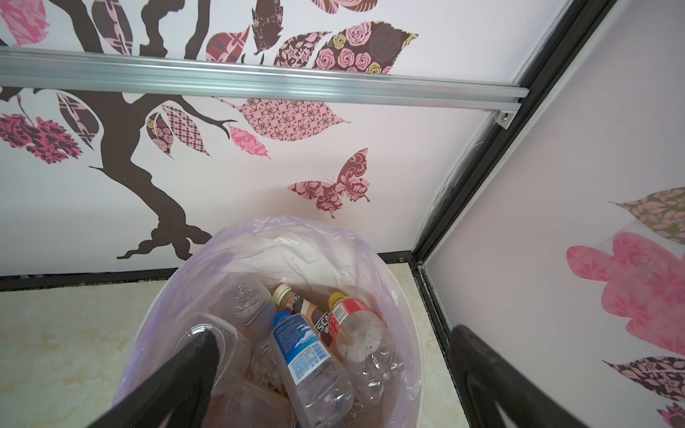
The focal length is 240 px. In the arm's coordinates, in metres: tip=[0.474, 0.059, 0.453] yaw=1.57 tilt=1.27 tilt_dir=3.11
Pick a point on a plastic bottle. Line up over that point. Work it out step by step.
Plastic bottle: at (319, 388)
Going straight down, the gripper lands at: (307, 414)
Offset right in the picture ≈ 0.010 m
Offset up in the picture ≈ 0.018 m
Picture right, in the arm's axes = (cos(yaw), sin(yaw)) = (cos(1.57), sin(1.57)) = (0.001, 1.000)
Picture up, in the arm's axes = (-sin(yaw), cos(yaw)) = (-1.000, 0.001)
Move = offset right * picture right + offset up * picture up = 0.010 * (0.001, 1.000) + 0.018 * (-1.000, 0.001) = (-0.018, 0.010) m
Goal = tip + move = (0.474, 0.059) + (-0.018, 0.010) = (0.456, 0.069) m
Length of the move = sqrt((-0.018)^2 + 0.010^2) = 0.021 m
Lined up to begin with (within 0.02 m)? 0.021 >= 0.02, so no
